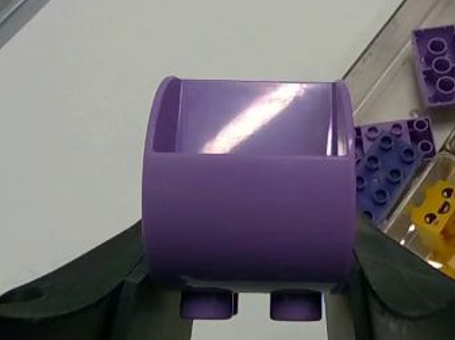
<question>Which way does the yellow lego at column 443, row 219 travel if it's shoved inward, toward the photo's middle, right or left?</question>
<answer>left</answer>
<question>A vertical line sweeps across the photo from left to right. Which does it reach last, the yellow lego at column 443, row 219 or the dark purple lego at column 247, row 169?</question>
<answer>the yellow lego</answer>
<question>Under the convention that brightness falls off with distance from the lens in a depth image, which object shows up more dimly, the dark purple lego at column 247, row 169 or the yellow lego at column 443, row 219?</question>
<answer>the yellow lego</answer>
